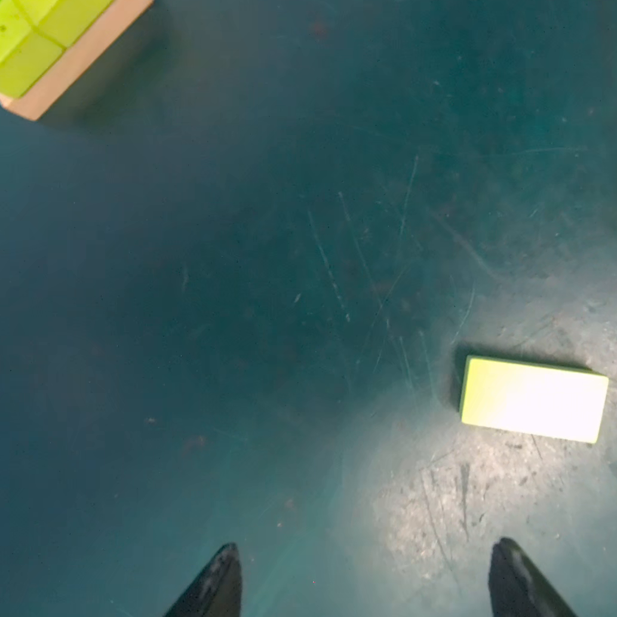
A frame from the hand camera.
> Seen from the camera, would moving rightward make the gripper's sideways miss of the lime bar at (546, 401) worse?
No
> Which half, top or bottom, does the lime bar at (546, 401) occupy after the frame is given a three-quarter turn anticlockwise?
Bottom
